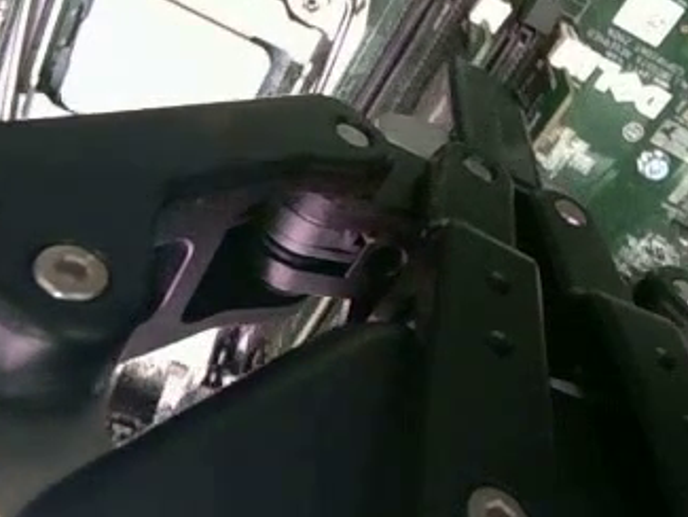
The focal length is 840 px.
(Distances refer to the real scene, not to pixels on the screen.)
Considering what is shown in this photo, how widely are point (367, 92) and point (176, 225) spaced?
12.0 cm

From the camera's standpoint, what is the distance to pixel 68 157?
8.8 centimetres

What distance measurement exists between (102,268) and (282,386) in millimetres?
19

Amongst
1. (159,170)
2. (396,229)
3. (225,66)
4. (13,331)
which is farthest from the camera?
(225,66)

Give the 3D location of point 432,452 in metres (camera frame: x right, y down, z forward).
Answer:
(0.007, 0.016, 0.070)

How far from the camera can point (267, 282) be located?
0.372 feet

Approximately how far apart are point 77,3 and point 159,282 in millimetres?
122

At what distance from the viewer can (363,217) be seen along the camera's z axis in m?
0.116

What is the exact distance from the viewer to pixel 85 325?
0.072 m

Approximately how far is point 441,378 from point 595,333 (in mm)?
32

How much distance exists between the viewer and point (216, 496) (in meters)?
0.067

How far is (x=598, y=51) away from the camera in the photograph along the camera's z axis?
195 millimetres

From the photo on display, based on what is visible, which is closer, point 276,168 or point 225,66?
point 276,168

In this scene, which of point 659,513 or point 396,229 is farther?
point 396,229

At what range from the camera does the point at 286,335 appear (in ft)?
0.853

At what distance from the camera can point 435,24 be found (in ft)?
0.635

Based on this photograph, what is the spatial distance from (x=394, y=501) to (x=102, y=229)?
0.037 meters

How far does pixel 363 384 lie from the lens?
83 millimetres

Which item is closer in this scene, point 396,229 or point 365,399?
point 365,399

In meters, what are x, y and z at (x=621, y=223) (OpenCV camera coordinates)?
(0.076, -0.009, 0.225)

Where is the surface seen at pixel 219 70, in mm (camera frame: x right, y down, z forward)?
(-30, -45, 201)

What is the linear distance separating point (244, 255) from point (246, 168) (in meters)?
0.017

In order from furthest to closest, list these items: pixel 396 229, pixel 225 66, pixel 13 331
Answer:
pixel 225 66 → pixel 396 229 → pixel 13 331
